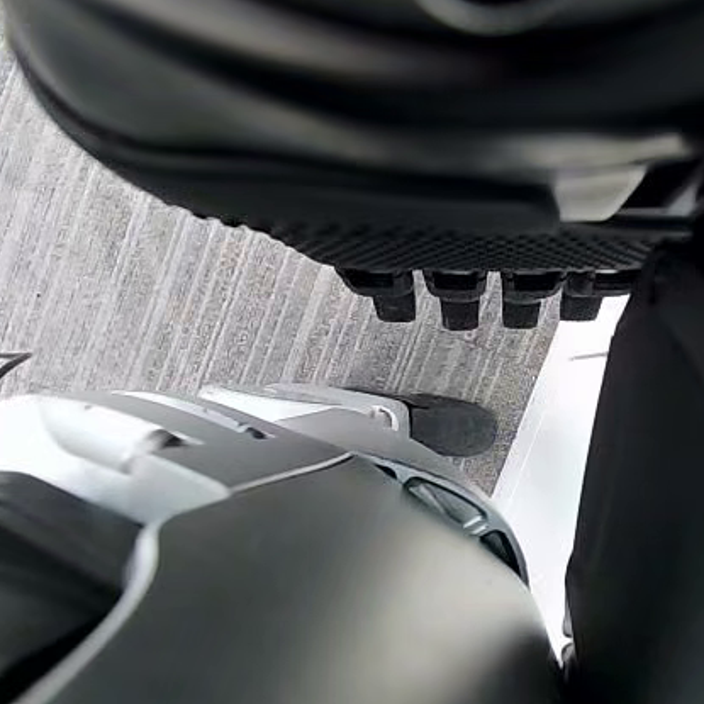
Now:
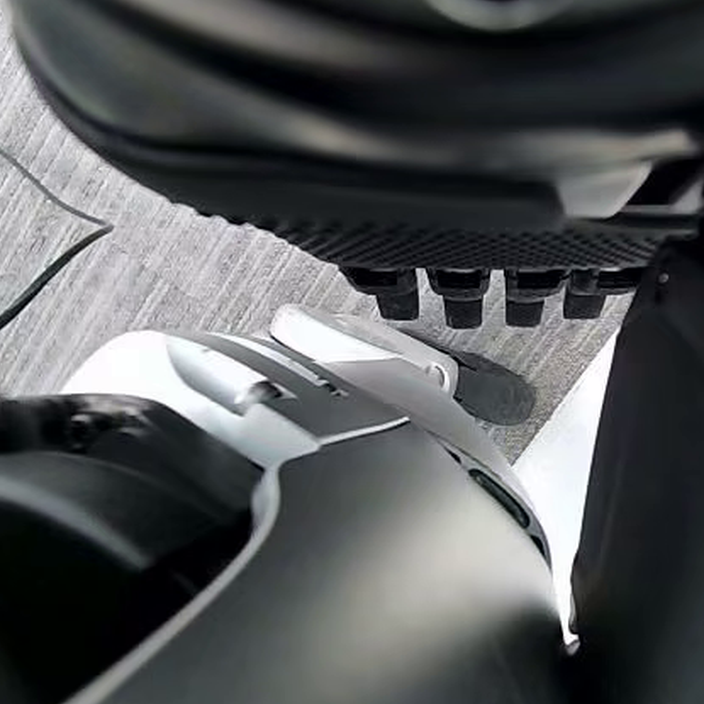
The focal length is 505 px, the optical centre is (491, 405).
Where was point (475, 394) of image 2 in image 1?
[434, 432]
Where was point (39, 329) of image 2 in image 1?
out of view
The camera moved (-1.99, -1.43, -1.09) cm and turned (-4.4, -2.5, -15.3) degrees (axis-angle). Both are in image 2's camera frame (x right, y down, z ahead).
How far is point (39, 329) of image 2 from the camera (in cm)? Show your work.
In image 1: out of view, so can't triangulate
Estimated depth: about 61.6 cm
